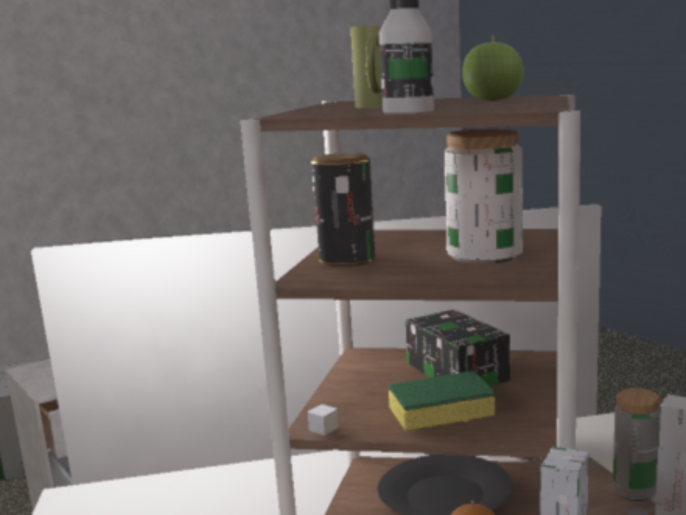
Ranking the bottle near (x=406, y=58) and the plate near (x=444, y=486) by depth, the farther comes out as the plate.
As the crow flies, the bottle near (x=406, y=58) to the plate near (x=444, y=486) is 591 mm.
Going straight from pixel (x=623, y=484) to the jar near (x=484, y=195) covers 461 mm.
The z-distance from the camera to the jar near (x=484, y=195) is 897 mm.
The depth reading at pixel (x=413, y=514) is 1034 mm.
